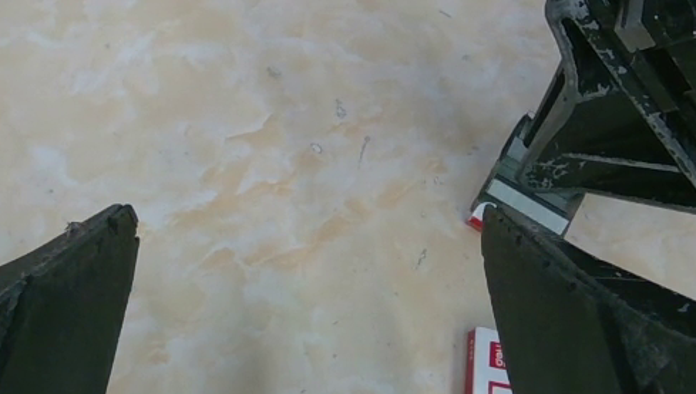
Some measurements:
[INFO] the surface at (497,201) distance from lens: 28.2 centimetres
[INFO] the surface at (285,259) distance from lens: 26.2 centimetres
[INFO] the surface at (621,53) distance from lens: 16.9 centimetres
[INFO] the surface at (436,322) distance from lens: 26.2 centimetres
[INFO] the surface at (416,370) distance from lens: 25.2 centimetres
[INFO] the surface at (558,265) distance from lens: 11.0 centimetres
